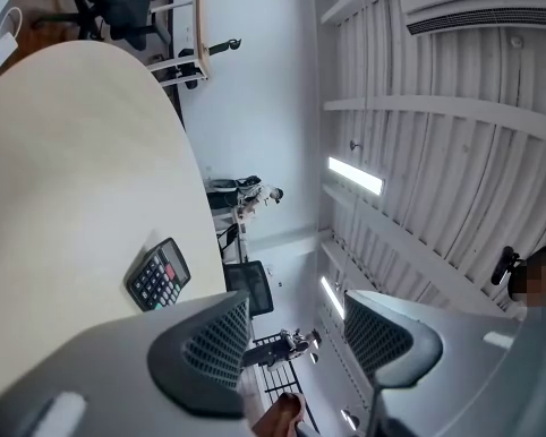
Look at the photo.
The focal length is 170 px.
How far is the point at (296, 173) away from the point at (355, 240)? Report lengths in centimeters. Return JSON.
=> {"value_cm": 199}
Which is closer to where the photo was taken from, the point at (370, 198) or the point at (410, 274)? Return JSON.
=> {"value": "point at (410, 274)"}
How much farther from the camera is the point at (355, 240) than the point at (306, 84)? Report lengths in centimeters. Return JSON.
=> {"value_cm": 79}
Could you check if the point at (252, 170) is closer to the camera than 140 centimeters? Return JSON.
=> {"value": false}
